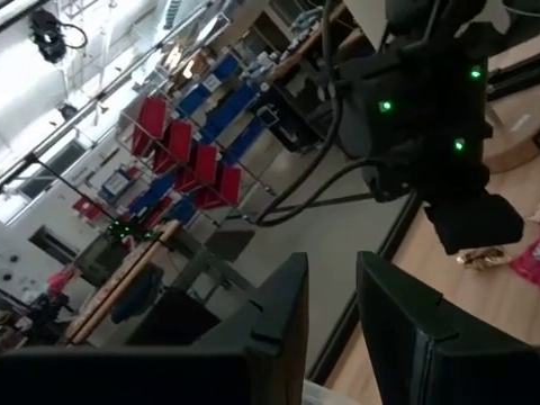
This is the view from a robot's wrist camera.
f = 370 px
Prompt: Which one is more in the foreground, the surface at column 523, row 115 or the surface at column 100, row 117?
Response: Comparing the surface at column 523, row 115 with the surface at column 100, row 117, the nearer to the camera is the surface at column 523, row 115.

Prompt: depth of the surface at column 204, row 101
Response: The z-distance from the camera to the surface at column 204, row 101 is 5.11 meters.

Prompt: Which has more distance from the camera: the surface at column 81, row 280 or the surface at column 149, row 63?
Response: When the surface at column 149, row 63 and the surface at column 81, row 280 are compared by camera distance, the farther is the surface at column 149, row 63.

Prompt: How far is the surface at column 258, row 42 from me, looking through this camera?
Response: In this image, the depth of the surface at column 258, row 42 is roughly 5.12 meters.

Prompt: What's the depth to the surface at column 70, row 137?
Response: The surface at column 70, row 137 sits 5.21 meters from the camera.

